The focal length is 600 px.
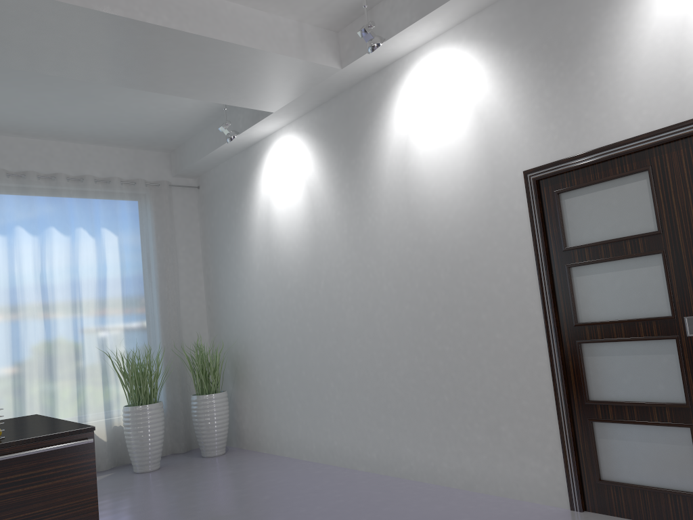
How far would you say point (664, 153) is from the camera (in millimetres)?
3138

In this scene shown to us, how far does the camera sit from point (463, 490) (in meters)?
4.17

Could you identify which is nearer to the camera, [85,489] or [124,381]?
[85,489]

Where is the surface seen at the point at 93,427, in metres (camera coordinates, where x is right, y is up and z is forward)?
(-1.26, -0.83, 2.99)

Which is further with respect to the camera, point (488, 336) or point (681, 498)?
point (488, 336)

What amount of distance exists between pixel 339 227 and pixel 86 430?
280 centimetres

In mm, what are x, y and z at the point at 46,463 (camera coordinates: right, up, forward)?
(-1418, -961, 2835)

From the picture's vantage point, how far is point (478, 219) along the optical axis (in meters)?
4.05

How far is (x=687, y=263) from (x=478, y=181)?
142cm

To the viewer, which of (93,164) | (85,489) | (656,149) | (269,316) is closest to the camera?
(85,489)

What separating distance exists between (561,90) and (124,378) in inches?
186

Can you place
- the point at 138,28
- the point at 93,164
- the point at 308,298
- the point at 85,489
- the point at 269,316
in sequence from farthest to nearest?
1. the point at 93,164
2. the point at 269,316
3. the point at 308,298
4. the point at 138,28
5. the point at 85,489

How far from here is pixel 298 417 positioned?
18.9 ft

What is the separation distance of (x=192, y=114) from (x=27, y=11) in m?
2.66

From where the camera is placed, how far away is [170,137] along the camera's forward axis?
6.69 metres

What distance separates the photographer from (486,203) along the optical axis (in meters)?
4.00

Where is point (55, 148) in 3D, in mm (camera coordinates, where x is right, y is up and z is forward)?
(-3120, 1192, 6426)

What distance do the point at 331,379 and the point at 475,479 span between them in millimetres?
1651

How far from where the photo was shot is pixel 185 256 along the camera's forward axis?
23.5 ft

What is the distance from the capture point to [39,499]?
280cm

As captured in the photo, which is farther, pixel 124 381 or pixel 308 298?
pixel 124 381

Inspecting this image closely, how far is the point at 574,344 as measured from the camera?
11.6ft

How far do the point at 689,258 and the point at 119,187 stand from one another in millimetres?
5674
